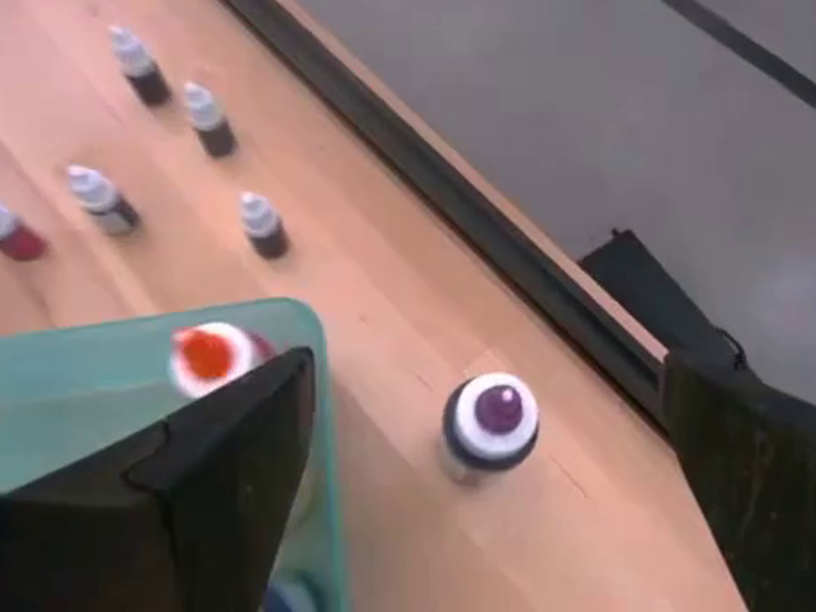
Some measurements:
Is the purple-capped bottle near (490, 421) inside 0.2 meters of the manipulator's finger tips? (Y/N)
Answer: Y
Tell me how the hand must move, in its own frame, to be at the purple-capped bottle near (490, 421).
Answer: 0.006 meters to the right, 0.049 meters down, 0.065 meters forward
